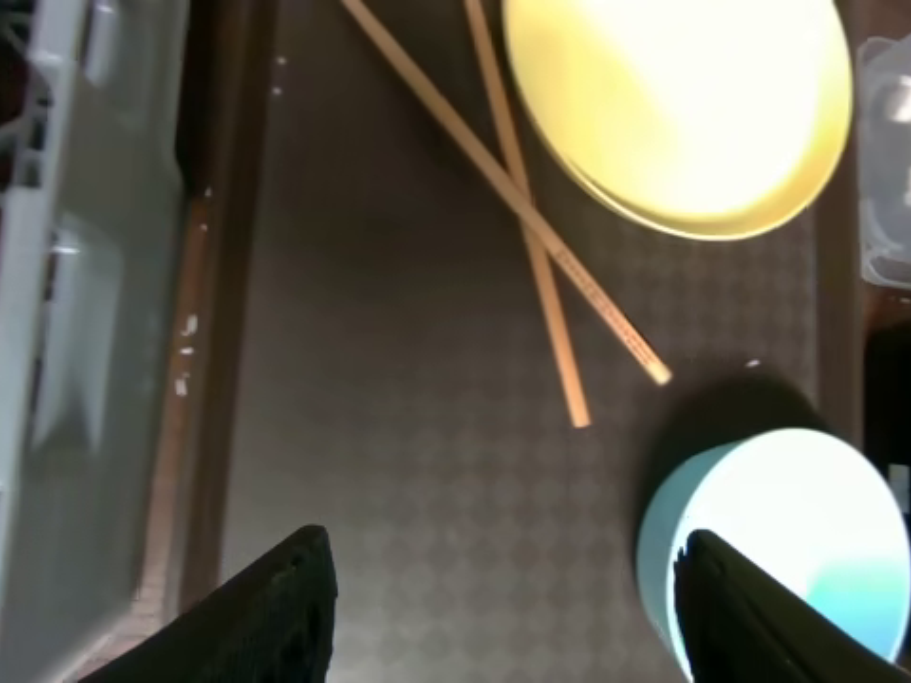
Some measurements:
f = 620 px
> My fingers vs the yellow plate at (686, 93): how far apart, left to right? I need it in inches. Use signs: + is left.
-3.4
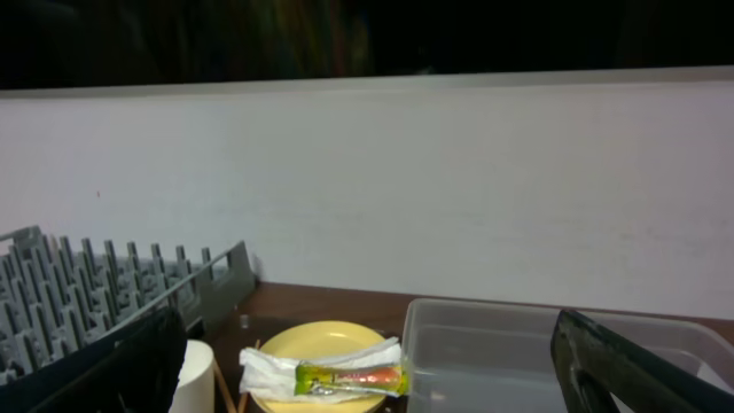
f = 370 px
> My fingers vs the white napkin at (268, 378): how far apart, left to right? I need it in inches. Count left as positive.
+4.5
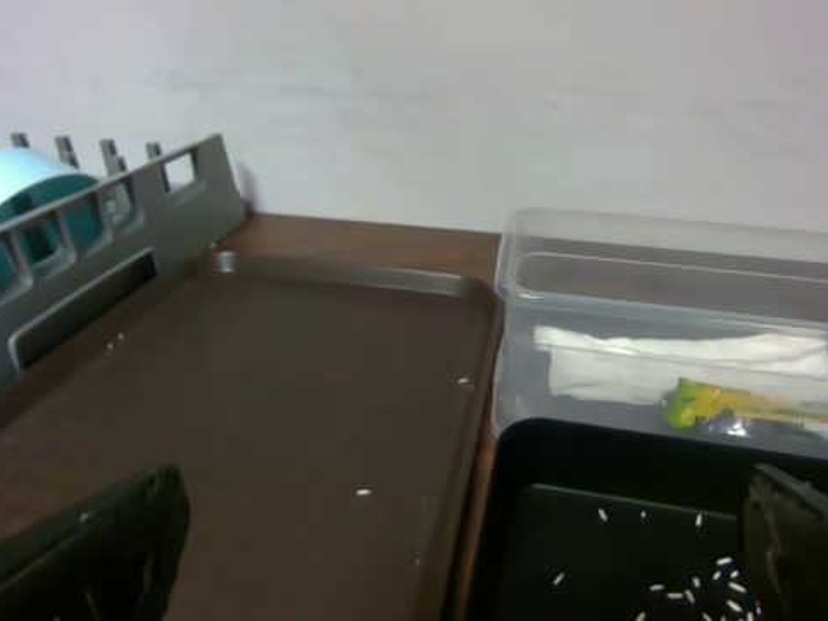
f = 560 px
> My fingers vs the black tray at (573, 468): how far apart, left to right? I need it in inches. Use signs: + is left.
-2.5
